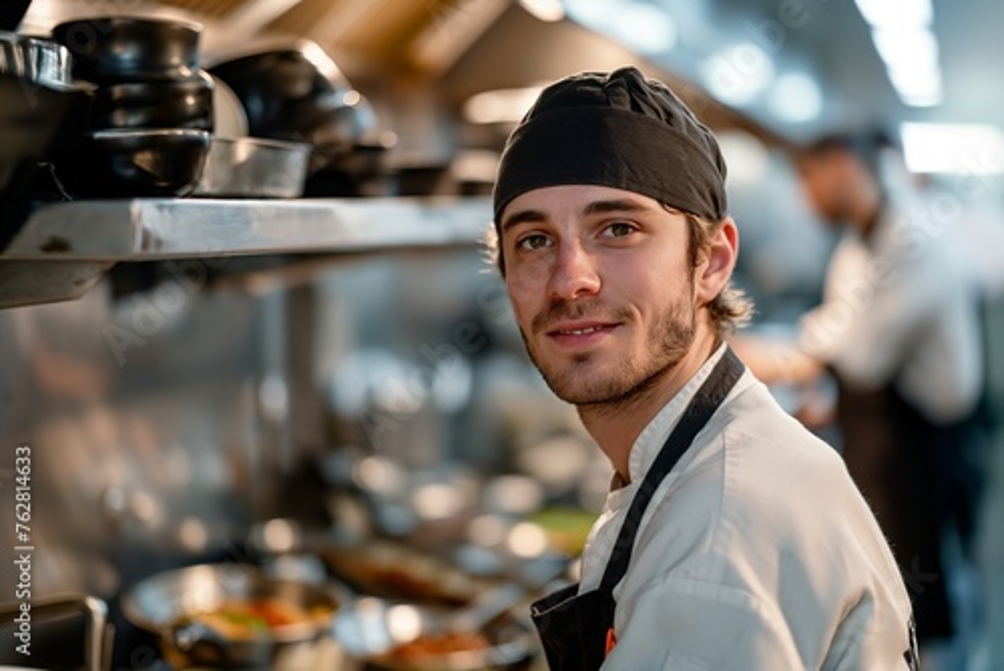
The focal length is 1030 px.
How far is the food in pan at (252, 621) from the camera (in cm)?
244.9
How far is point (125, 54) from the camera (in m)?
1.25
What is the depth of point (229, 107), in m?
1.61
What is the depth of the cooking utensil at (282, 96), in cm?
172.9
